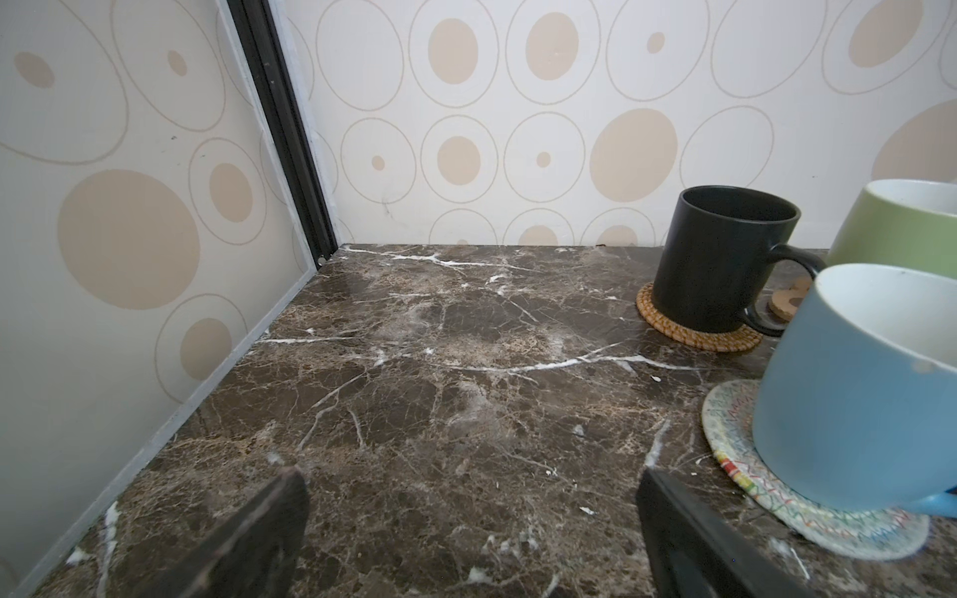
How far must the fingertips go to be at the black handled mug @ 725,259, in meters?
0.271

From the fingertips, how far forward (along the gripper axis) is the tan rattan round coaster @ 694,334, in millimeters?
187

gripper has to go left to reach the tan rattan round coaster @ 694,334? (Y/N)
N.

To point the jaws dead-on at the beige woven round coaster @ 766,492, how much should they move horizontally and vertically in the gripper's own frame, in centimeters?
16.7 to the right, 8.8 down

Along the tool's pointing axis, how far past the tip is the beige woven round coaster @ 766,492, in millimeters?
60

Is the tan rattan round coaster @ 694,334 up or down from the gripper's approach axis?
down

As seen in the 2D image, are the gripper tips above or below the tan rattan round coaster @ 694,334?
Below.

